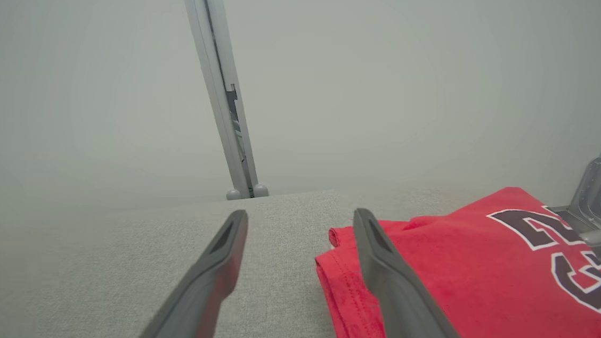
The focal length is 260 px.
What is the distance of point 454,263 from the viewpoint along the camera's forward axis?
175 mm

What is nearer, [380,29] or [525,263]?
[525,263]

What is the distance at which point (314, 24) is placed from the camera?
22.81 inches

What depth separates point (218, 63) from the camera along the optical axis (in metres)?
0.607

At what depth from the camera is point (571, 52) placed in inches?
23.85

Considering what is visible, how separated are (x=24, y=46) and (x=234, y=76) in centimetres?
45.6

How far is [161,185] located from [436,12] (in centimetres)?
76.7

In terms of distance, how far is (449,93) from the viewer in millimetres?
642

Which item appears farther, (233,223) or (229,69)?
(229,69)

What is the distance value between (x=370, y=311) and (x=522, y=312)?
0.089 m

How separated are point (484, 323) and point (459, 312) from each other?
0.014 meters

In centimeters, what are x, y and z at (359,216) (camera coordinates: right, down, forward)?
(2.3, 1.8, 10.1)

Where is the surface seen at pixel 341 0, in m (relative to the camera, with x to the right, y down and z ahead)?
(0.082, -0.343, 0.565)

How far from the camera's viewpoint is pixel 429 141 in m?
0.687

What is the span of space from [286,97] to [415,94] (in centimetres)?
30.6

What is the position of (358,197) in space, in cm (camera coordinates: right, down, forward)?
(8.6, 4.2, 39.0)

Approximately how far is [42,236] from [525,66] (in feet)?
3.272

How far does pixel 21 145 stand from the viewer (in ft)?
2.077

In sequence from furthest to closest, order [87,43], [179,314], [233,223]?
[87,43], [233,223], [179,314]

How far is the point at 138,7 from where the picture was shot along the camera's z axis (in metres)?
0.548

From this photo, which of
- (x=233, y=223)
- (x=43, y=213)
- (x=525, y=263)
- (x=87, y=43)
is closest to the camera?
(x=233, y=223)

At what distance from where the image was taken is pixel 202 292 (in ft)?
0.223

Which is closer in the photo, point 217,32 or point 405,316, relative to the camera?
point 405,316
